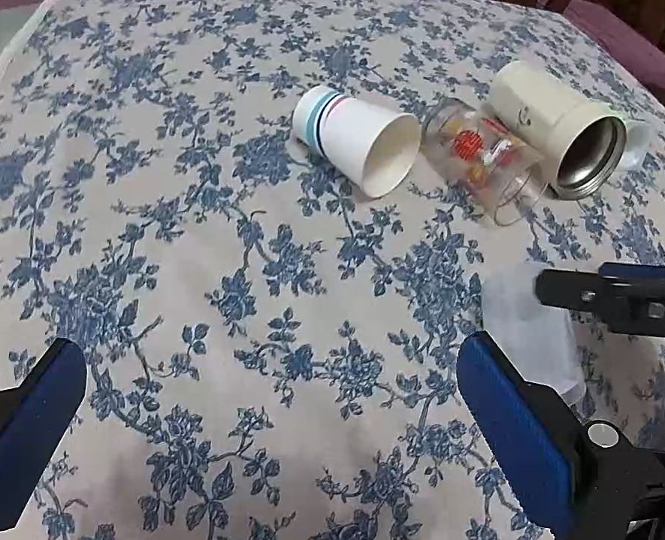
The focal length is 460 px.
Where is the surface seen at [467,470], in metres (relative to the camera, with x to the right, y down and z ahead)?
(0.079, 0.115, 0.239)

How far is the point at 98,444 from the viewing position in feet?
0.705

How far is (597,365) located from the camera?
0.949 feet

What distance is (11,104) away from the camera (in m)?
0.375

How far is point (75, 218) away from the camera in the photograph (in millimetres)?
302

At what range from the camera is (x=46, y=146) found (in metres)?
0.345

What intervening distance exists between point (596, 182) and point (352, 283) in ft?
0.903

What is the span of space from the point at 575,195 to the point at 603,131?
6.9cm

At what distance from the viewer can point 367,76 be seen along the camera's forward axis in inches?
18.71

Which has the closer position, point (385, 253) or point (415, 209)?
point (385, 253)

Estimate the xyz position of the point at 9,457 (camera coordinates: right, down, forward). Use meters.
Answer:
(-0.061, 0.040, 0.069)

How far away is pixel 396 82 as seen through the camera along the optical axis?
0.477 m

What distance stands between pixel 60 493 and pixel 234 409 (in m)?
0.109

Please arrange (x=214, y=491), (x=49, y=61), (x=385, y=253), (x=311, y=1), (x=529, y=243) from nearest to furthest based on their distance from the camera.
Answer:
(x=214, y=491) < (x=385, y=253) < (x=529, y=243) < (x=49, y=61) < (x=311, y=1)

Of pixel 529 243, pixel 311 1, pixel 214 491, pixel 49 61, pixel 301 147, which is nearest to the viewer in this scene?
pixel 214 491

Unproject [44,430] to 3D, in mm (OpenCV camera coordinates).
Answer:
(-63, 39, 86)

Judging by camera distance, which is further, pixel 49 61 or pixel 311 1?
pixel 311 1

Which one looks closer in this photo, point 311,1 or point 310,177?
point 310,177

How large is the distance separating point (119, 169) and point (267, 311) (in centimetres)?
17.9

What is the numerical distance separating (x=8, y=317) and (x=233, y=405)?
0.158m

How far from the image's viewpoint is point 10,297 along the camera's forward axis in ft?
0.835

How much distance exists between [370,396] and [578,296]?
12.6 cm

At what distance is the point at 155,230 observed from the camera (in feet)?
1.009
